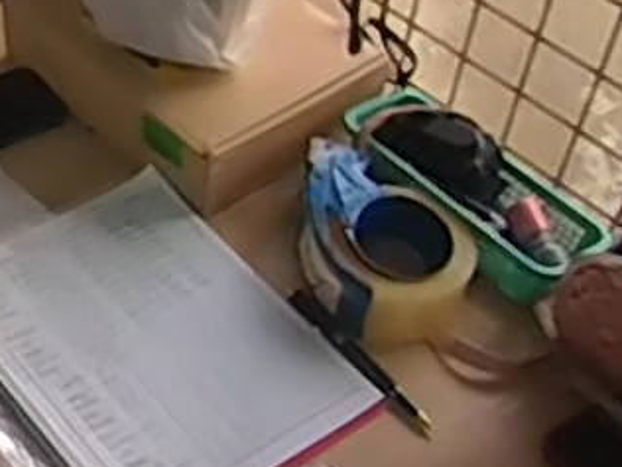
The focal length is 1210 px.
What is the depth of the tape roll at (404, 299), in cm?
90.0
